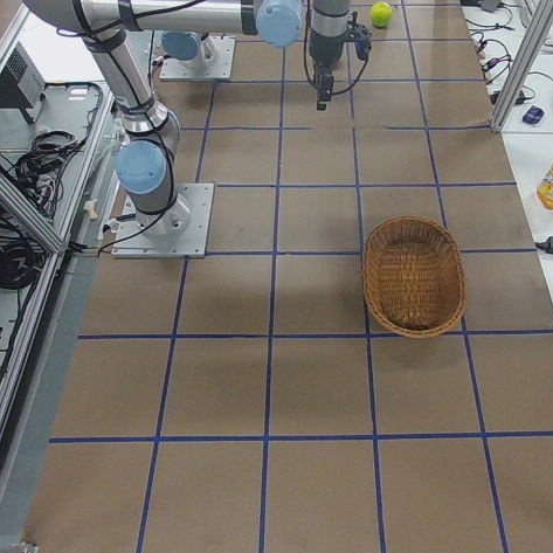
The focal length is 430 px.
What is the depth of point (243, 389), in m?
1.001
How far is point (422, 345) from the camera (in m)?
1.047
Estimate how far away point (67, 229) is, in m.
2.041
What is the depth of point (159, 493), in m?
0.891
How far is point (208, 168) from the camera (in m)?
1.336
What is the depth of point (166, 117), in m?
1.088
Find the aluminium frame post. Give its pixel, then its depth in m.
(541, 27), 1.107 m
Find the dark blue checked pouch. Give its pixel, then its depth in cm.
(534, 113), 152.4 cm
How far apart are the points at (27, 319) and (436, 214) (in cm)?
169.1
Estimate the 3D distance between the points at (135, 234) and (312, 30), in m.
0.704
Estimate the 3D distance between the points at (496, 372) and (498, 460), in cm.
19.3
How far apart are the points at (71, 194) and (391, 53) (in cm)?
164.6
